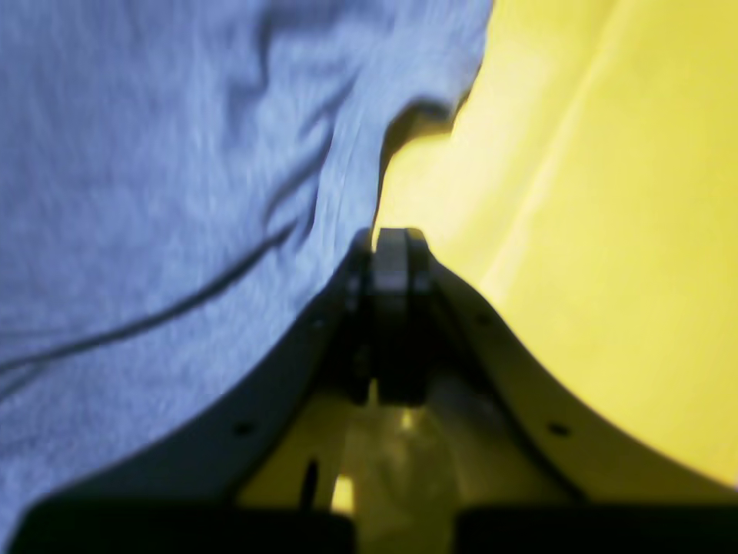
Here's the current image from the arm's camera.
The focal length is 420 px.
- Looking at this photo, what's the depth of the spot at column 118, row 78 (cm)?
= 20.6
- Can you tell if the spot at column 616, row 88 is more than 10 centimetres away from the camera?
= Yes
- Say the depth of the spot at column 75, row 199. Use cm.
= 20.7
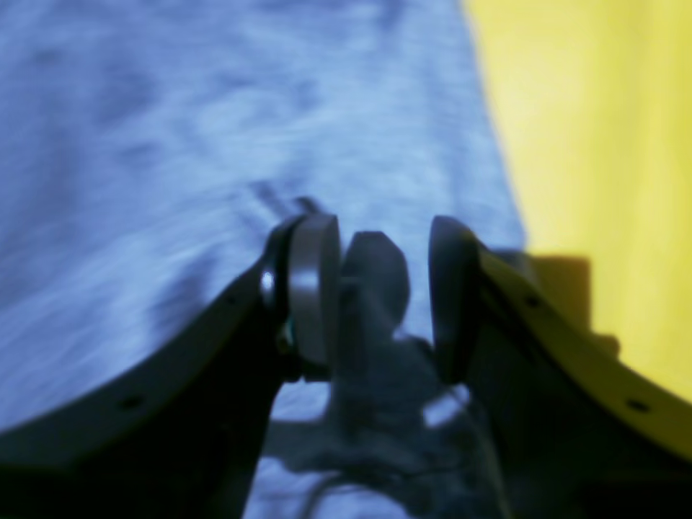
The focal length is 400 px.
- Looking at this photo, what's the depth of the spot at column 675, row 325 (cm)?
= 14.0
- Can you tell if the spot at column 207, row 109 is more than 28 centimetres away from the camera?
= No
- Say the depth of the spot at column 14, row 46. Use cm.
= 17.9
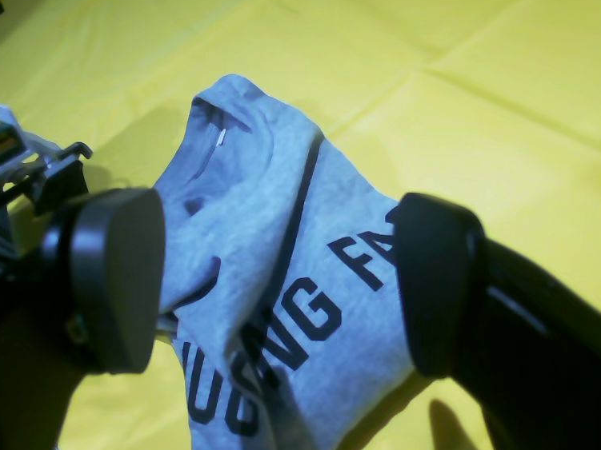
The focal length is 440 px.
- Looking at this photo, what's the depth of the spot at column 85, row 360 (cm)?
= 8.0
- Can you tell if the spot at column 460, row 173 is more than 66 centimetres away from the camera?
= No
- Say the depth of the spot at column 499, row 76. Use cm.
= 33.4
